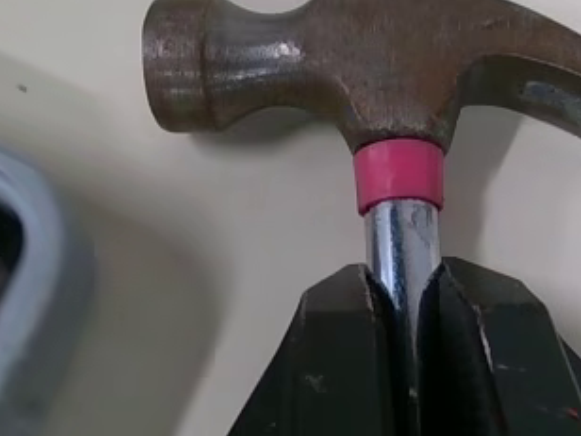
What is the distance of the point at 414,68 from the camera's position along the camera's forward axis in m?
0.103

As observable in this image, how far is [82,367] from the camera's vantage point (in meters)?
0.094

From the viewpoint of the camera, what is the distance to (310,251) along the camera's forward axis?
10.2 cm

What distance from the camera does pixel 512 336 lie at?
7.3 cm

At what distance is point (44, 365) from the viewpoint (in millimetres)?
92

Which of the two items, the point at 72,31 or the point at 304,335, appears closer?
the point at 304,335

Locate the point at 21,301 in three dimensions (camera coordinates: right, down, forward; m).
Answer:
(-0.032, 0.010, 0.089)

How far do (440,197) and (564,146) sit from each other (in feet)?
0.076

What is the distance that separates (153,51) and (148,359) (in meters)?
0.043

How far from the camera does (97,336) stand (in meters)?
0.095

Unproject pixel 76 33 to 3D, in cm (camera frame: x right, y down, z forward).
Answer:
(-3.3, -2.8, 11.5)

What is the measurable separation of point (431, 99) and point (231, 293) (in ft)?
0.125

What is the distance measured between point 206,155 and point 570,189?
0.053 metres

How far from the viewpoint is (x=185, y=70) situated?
10.6 centimetres

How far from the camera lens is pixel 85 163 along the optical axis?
106 mm

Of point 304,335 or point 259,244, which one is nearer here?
point 304,335
